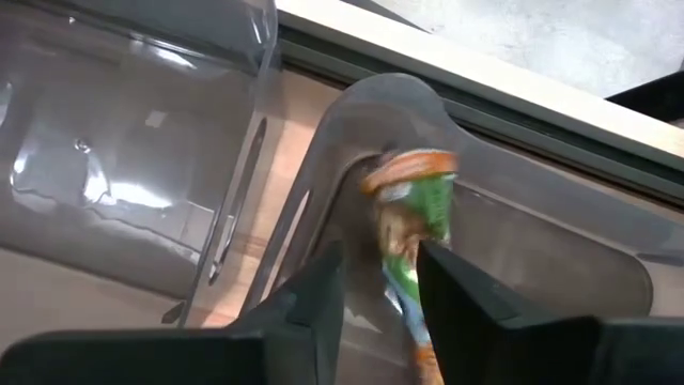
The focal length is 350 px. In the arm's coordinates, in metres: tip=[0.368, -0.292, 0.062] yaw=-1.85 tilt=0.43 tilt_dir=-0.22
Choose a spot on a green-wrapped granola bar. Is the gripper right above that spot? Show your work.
Green-wrapped granola bar: pixel (412, 231)
Going straight down, the gripper lands at: (370, 239)
Gap right in the image ≈ 0.015 m
Gap up in the image ≈ 0.006 m
Image right, in the arm's axes = (cos(yaw), sin(yaw)) = (cos(-1.85), sin(-1.85)) = (-0.276, -0.961)
Image up, in the arm's axes = (-sin(yaw), cos(yaw)) = (0.961, -0.276)
Move = gap right * image right + gap up * image up = 0.015 * (-0.276, -0.961) + 0.006 * (0.961, -0.276) = (0.002, -0.016) m
Goal = tip + move = (0.368, -0.292) + (0.002, -0.016) = (0.370, -0.308) m
Distance to move = sqrt(0.002^2 + (-0.016)^2) = 0.016 m
Lined up (within 0.02 m)? 0.016 < 0.02, so yes
